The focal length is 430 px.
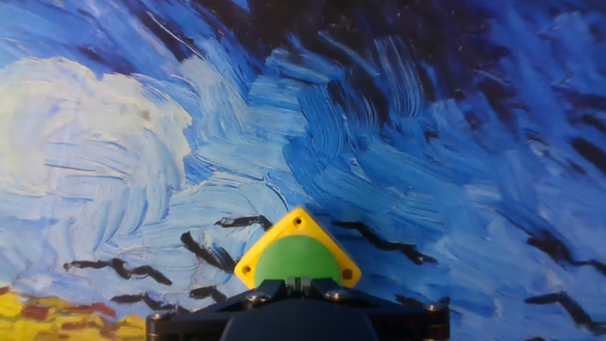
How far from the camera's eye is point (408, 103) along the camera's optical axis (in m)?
0.352

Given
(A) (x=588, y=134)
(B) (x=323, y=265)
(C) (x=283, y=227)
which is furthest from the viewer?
(A) (x=588, y=134)

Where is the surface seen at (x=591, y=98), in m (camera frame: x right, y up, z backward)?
(0.231, 0.055, -0.347)

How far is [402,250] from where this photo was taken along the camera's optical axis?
13.92 inches

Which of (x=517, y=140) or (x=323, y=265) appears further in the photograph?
(x=517, y=140)

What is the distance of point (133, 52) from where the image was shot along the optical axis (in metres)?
0.358

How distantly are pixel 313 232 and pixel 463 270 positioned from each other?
0.464 ft

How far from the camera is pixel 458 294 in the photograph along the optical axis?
0.353 m

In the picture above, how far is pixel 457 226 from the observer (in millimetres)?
352

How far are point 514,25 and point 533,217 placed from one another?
15.7 cm

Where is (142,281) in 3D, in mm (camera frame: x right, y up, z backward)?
(-137, -97, -360)

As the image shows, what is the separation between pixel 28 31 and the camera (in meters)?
0.361

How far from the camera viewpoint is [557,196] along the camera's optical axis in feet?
1.148

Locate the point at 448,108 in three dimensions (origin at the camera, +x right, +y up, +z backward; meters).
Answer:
(0.117, 0.048, -0.350)

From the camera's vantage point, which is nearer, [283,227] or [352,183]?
[283,227]

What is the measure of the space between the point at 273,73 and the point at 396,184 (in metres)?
0.137

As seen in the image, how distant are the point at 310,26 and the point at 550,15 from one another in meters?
0.195

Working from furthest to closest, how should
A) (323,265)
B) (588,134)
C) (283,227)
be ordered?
(588,134) > (283,227) > (323,265)

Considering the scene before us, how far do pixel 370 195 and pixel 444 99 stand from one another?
9.9cm

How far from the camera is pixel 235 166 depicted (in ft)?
1.172

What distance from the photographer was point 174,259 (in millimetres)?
359

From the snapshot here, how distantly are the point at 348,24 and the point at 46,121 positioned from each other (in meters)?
0.265
